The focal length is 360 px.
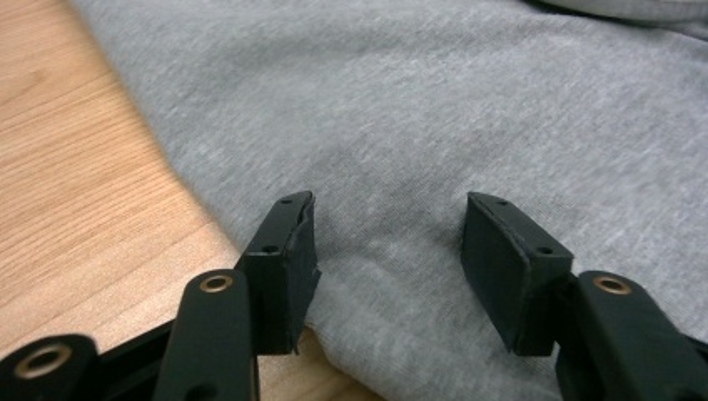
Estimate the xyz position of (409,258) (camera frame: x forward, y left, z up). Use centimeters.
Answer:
(9.4, -1.4, -1.5)

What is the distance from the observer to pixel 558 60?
135 millimetres

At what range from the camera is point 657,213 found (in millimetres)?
99

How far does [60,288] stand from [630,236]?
0.529 ft

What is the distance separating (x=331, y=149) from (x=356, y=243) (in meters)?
0.028

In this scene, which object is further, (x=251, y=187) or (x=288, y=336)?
(x=251, y=187)

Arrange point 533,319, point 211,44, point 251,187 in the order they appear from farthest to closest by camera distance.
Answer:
point 211,44
point 251,187
point 533,319

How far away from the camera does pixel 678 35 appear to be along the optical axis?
149 mm

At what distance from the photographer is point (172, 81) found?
0.402ft

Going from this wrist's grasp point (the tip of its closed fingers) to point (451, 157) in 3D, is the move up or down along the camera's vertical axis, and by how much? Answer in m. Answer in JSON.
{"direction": "up", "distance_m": 0.020}

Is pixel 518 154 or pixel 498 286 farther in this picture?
pixel 518 154

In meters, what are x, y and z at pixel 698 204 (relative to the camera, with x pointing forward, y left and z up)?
(0.101, -0.097, -0.001)

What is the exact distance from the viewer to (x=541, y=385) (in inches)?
3.14

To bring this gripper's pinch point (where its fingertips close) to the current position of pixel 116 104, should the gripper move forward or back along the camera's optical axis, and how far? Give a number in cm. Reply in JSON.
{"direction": "forward", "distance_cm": 2.8}

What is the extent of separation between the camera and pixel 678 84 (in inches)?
5.11

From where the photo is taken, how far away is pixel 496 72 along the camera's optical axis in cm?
12.9

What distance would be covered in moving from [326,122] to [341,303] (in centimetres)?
5.3

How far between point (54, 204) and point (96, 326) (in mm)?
48

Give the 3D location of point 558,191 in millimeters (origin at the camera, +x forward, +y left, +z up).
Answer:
(102, -58, 3)

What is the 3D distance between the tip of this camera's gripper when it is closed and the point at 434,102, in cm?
4.3

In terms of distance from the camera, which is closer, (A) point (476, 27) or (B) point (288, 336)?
(B) point (288, 336)

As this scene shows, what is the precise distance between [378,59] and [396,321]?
0.297 feet

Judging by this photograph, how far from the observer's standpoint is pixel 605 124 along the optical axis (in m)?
0.117

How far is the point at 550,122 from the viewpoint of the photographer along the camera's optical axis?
0.379 ft

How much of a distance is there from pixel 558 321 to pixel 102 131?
0.157m

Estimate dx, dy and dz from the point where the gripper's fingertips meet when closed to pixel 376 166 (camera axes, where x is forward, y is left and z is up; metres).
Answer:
(-0.013, 0.003, 0.017)

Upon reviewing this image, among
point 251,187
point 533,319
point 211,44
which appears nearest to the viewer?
point 533,319
